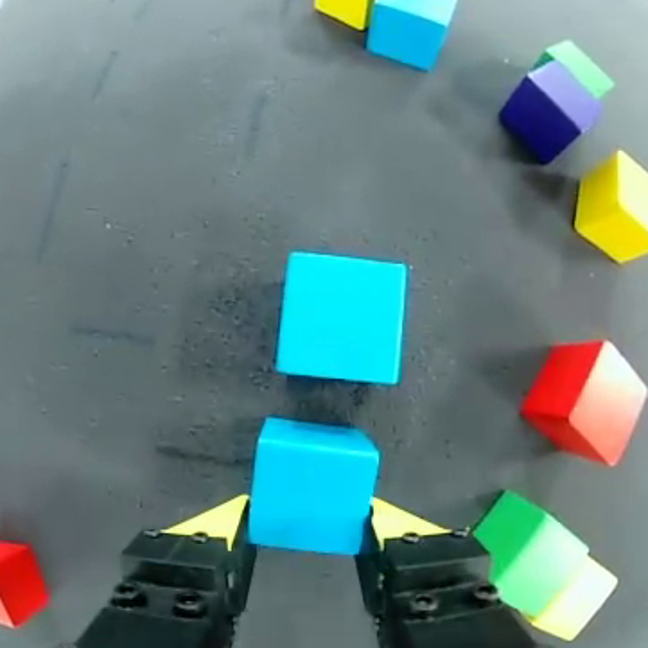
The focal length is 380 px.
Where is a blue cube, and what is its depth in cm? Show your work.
Location: (313, 474)
Edges: (251, 479), (372, 497)
Size in pixels = sqrt((372 - 251)^2 + (497 - 479)^2) = 122 px
True size: about 3.0 cm
Depth = focal length * true size / size in pixels = 380 * 3.0 / 122 = 9.3 cm
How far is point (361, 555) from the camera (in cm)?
9.3
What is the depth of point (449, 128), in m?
0.123
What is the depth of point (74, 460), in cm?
12.1
